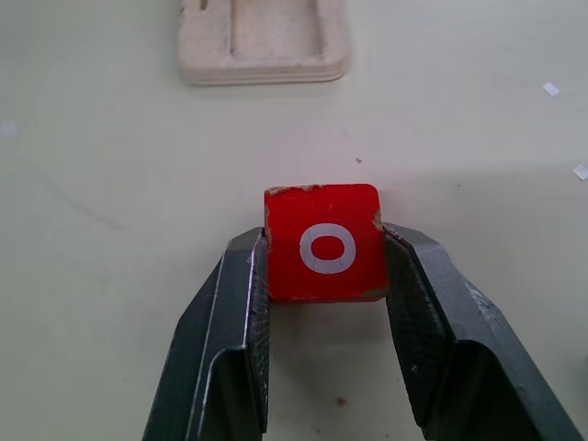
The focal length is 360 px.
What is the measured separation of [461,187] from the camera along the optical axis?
0.390 ft

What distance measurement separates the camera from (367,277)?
91 mm

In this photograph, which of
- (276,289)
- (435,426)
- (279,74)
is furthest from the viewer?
(279,74)

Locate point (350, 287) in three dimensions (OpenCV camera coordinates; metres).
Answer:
(0.015, 0.017, 0.090)

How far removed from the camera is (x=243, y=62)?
128mm

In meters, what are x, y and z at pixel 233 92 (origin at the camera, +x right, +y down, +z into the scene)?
(-0.020, -0.047, 0.132)

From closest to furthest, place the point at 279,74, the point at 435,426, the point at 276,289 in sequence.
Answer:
the point at 435,426, the point at 276,289, the point at 279,74

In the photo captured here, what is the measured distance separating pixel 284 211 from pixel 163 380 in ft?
0.173

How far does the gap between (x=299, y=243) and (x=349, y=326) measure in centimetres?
3.0

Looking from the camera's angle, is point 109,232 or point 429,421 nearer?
point 429,421

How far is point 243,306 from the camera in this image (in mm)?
66

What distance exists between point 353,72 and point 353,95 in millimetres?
11

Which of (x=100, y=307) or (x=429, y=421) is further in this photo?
(x=100, y=307)

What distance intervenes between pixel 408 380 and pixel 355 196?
0.153 ft

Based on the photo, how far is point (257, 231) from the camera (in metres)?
0.095

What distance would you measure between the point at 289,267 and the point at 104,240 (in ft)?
0.200

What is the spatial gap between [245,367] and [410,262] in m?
0.039

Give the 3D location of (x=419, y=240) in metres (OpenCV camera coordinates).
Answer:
(0.030, 0.005, 0.082)

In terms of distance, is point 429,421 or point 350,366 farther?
point 350,366

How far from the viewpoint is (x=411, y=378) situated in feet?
0.247

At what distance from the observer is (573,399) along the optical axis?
0.095 metres

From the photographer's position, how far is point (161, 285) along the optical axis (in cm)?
10.7

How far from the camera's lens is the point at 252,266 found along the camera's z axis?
0.076 metres
